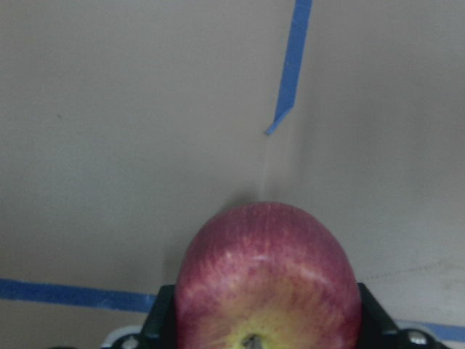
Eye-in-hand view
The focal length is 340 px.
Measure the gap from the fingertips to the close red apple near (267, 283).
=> 3.7 centimetres
